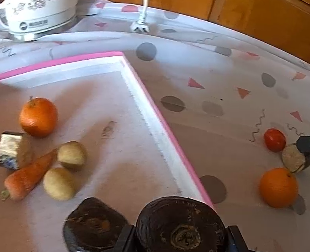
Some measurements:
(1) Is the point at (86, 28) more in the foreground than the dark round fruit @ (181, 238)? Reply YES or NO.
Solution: NO
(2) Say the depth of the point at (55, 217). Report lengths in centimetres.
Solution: Close to 16.4 cm.
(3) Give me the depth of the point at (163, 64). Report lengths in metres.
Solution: Roughly 0.353 m.
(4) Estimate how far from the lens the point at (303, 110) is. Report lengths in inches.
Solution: It's about 14.3 in away.
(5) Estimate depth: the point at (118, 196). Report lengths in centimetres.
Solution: 18.6 cm or so.
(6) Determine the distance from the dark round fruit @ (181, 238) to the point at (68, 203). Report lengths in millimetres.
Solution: I get 116 mm.
